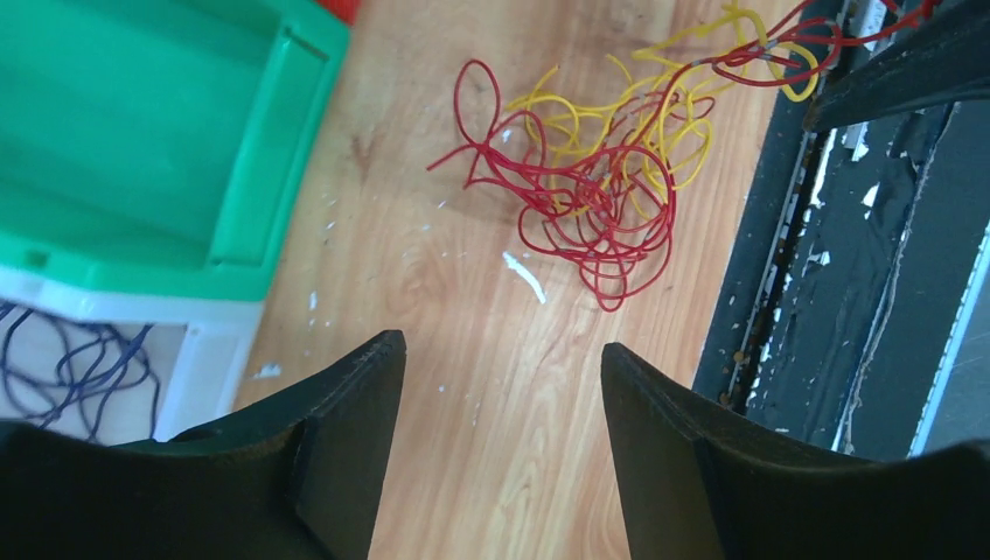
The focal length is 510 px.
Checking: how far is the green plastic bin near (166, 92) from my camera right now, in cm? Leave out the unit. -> 22.1
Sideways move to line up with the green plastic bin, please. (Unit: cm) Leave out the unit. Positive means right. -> -15.2
